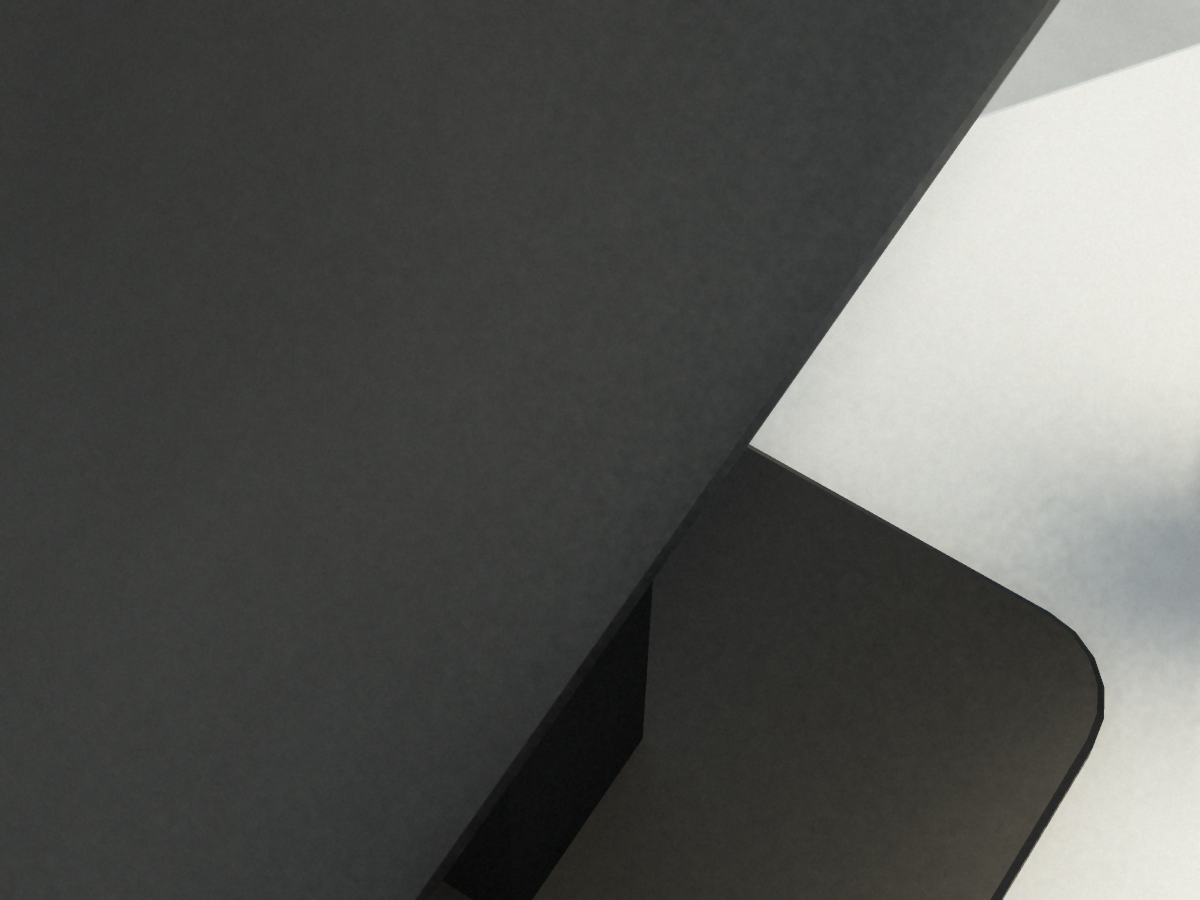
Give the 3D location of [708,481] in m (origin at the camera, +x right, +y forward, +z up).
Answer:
(0.021, 0.556, -0.006)

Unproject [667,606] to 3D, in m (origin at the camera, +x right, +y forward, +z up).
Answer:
(0.016, 0.696, -0.038)

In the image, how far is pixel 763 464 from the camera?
2.346ft

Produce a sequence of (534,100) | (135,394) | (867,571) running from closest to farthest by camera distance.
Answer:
(135,394) → (534,100) → (867,571)

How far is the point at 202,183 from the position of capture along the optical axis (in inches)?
11.29

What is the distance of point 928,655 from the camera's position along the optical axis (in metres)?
0.691

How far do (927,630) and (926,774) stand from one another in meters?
0.037

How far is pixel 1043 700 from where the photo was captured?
2.249ft

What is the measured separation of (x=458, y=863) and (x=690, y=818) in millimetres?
59

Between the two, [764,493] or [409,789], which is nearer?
[409,789]

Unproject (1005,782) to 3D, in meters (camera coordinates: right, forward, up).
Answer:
(0.095, 0.675, -0.078)

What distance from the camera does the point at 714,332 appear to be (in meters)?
0.501

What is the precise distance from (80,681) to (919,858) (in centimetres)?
37.3

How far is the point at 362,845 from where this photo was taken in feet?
1.528

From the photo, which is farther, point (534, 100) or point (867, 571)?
point (867, 571)

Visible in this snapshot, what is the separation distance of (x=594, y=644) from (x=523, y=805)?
0.075 m

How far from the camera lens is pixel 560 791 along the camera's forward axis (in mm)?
628

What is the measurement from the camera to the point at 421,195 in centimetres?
34.2

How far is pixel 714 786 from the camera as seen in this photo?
67.4 centimetres

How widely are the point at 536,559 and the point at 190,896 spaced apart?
0.097 meters

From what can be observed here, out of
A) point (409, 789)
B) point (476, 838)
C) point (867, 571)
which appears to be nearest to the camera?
point (409, 789)

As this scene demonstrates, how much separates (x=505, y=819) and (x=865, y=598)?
0.135 metres
